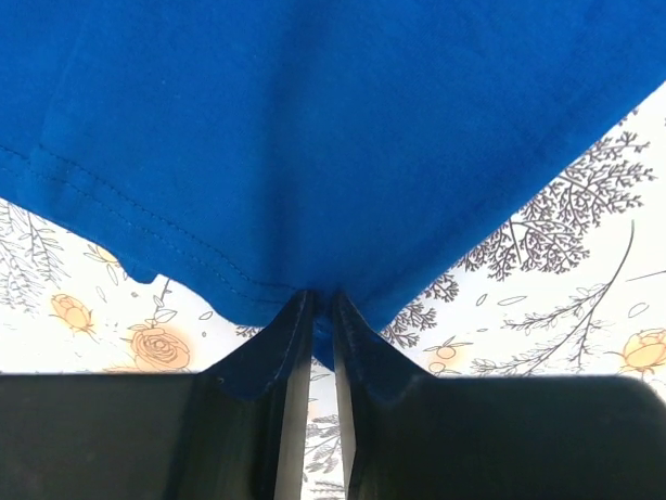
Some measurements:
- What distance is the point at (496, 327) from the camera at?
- 5.9 in.
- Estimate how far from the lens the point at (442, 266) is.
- 5.2 in.
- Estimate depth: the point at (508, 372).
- 6.3 in.
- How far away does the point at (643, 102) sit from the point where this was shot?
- 4.0 in.
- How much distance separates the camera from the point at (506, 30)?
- 3.7 in.
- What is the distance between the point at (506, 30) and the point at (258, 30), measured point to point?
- 2.2 in.
